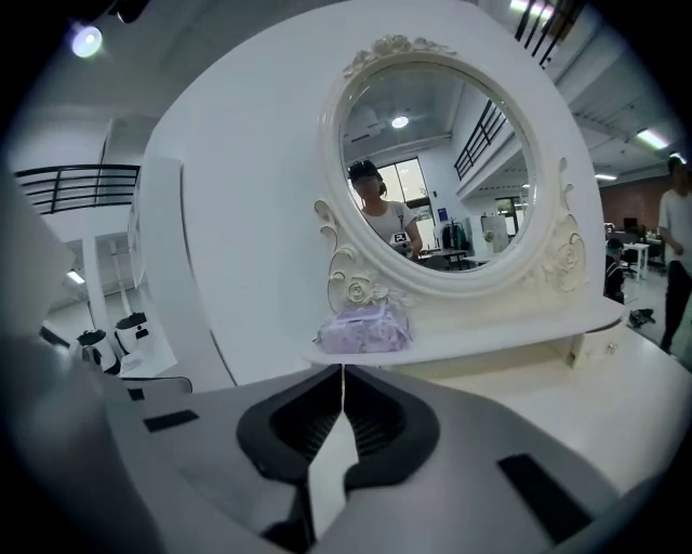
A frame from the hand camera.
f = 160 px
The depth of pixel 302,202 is 41.1 cm.
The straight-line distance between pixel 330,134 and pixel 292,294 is 44.2 cm.
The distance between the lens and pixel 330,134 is 29.8 cm.
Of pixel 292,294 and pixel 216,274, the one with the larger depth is pixel 216,274.
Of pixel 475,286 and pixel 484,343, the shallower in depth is pixel 484,343.
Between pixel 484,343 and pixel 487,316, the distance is 11.3 cm.
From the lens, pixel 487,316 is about 28.4 cm away.
